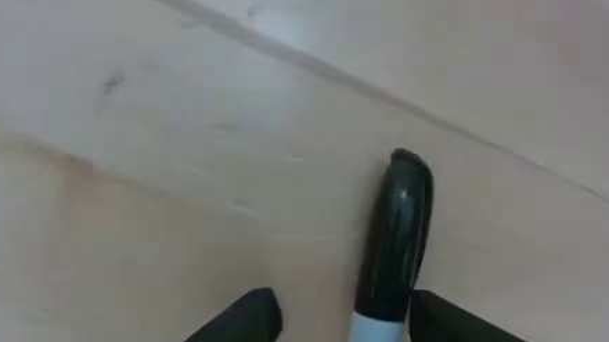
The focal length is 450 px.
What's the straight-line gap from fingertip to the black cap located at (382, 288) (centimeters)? The gap from the gripper tips to the black cap located at (382, 288) is around 1.9cm.
